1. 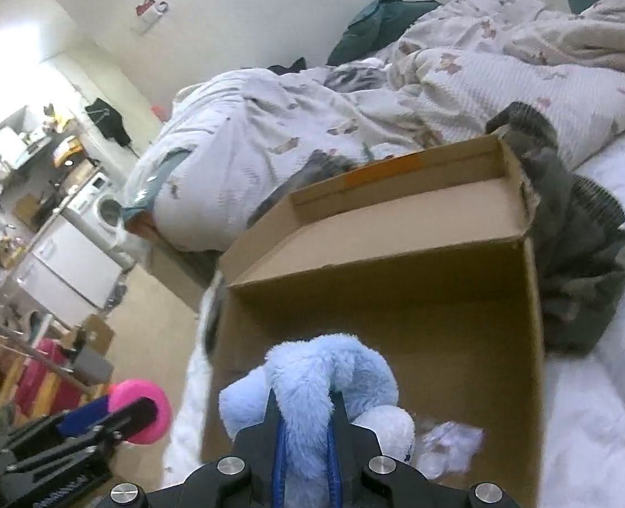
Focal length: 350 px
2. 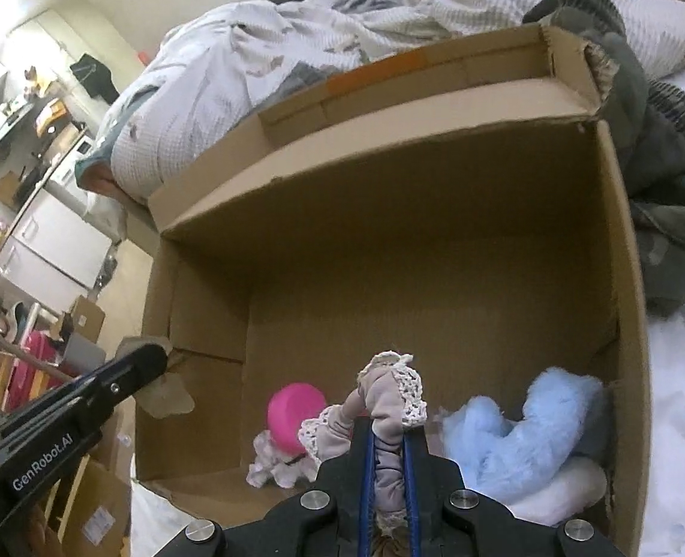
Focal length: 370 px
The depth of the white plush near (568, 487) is 11.0 cm.
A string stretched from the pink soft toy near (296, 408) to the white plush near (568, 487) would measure 16.6 cm.
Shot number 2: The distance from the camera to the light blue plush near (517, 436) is 12.7 cm.
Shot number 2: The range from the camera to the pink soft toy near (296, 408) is 22.4 cm.
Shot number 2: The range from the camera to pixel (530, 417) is 12.7 cm.
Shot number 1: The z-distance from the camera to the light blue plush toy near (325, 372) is 10.8 cm.
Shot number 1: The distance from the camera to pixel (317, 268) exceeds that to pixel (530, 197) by 8.7 cm.
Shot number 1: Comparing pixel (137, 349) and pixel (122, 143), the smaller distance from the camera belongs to pixel (137, 349).
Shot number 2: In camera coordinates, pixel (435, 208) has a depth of 20.3 cm.
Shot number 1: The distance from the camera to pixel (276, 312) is 39.0 cm.
